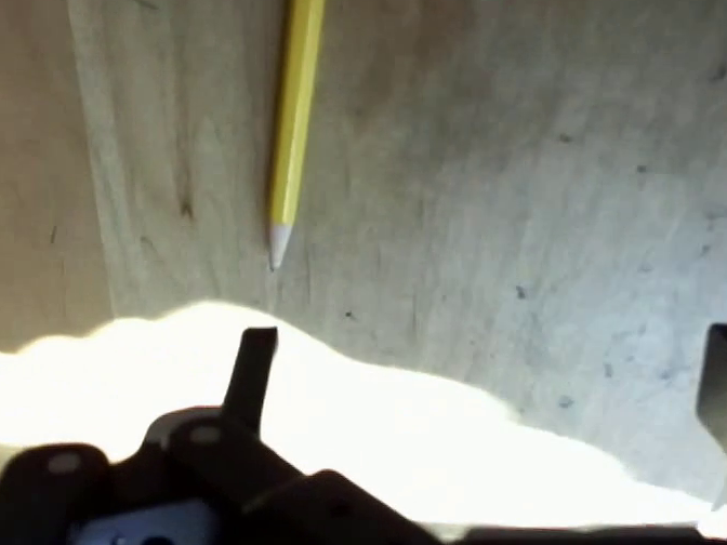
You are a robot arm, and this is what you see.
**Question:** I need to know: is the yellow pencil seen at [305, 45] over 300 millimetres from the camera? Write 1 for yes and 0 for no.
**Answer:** 0

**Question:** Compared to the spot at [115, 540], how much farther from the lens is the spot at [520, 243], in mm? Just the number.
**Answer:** 84

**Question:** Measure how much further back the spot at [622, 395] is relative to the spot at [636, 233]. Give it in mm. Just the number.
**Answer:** 28

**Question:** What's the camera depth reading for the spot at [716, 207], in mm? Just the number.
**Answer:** 178

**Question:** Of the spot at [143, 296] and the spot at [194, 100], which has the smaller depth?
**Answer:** spot at [194, 100]

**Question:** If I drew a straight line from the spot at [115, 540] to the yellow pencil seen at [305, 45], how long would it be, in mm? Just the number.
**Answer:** 108

